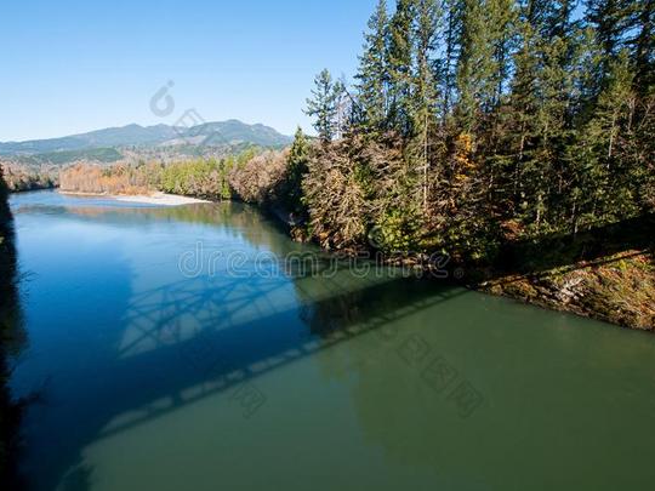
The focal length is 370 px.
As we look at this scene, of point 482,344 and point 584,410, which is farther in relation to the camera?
point 482,344

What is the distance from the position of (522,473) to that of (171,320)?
16.1 metres

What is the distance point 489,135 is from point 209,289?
21988 mm

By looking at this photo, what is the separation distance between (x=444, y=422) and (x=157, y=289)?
19138 millimetres

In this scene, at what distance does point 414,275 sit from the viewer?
2606 cm

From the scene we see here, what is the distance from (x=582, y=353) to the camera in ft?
51.6

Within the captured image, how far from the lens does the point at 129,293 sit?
22.8 meters

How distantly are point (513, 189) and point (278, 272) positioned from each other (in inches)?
678

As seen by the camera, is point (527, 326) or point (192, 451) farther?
point (527, 326)

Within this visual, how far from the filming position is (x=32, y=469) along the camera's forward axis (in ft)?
30.8

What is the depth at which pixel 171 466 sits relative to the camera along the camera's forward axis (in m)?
9.52

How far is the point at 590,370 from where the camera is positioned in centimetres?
1458

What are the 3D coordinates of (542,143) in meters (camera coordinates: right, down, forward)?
(12.49, -5.93, 21.97)

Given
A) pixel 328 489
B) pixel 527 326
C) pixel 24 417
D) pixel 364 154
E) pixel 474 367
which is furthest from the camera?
pixel 364 154

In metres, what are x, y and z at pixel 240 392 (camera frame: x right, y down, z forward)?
(-3.09, 5.20, 12.90)

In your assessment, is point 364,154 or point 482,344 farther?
point 364,154

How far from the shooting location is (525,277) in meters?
21.4

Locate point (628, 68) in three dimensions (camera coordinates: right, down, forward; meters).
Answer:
(19.17, -11.29, 24.31)

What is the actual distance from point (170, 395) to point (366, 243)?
2106cm

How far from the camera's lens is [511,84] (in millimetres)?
25226

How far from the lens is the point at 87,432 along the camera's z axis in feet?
35.4

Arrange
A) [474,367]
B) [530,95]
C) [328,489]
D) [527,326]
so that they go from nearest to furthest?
[328,489] → [474,367] → [527,326] → [530,95]

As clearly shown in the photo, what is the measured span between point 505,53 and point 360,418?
1211 inches
